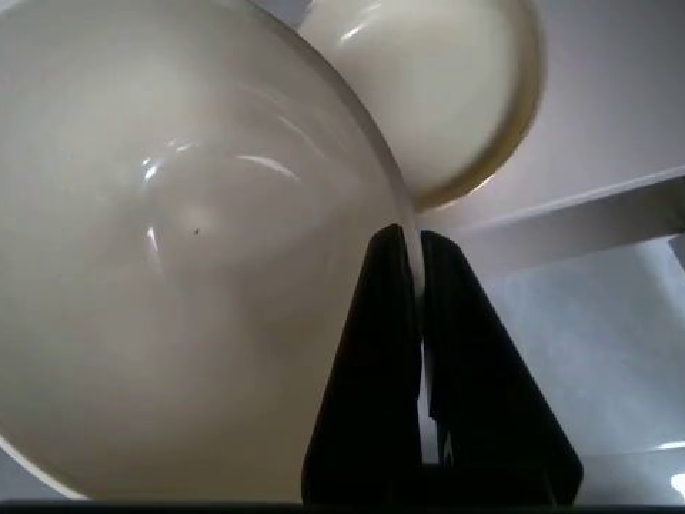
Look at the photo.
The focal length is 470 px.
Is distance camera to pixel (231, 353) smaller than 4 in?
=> No.
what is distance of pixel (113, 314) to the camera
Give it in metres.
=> 0.20 m.
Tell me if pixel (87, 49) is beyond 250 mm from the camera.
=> No.
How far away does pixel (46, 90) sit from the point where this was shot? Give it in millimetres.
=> 169 mm.
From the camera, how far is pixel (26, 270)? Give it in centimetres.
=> 19 cm.
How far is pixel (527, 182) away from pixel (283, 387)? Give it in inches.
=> 8 in.
